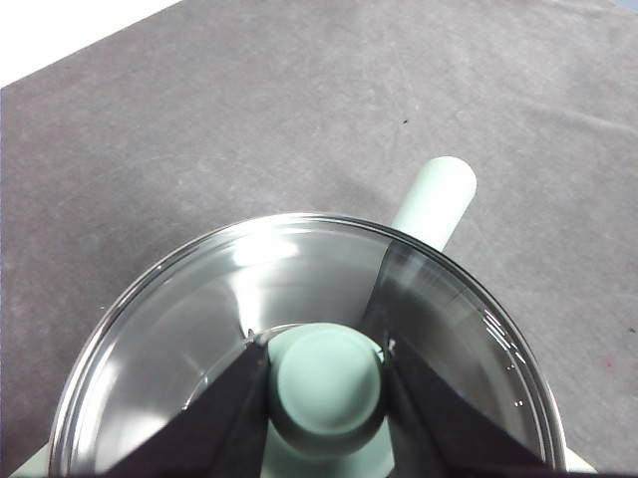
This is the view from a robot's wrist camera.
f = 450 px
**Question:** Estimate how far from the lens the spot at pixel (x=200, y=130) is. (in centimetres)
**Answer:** The estimated depth of the spot at pixel (x=200, y=130) from the camera is 39.9 cm.

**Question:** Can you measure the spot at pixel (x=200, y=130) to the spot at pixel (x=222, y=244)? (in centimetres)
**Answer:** The distance separating the spot at pixel (x=200, y=130) and the spot at pixel (x=222, y=244) is roughly 25.8 cm.

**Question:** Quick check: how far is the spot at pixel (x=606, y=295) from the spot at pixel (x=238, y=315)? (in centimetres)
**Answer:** The estimated distance from the spot at pixel (x=238, y=315) to the spot at pixel (x=606, y=295) is 30.3 cm.

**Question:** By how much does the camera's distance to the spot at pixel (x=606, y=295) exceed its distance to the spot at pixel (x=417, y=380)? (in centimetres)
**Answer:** The front-to-back separation from the spot at pixel (x=417, y=380) back to the spot at pixel (x=606, y=295) is 25.4 cm.

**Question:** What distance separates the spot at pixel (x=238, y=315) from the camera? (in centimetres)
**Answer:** The estimated depth of the spot at pixel (x=238, y=315) from the camera is 17.2 cm.

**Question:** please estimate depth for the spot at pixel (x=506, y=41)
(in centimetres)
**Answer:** The depth at the spot at pixel (x=506, y=41) is 50.9 cm.

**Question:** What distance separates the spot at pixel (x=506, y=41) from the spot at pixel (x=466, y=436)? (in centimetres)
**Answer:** The distance of the spot at pixel (x=506, y=41) from the spot at pixel (x=466, y=436) is about 53.5 cm.

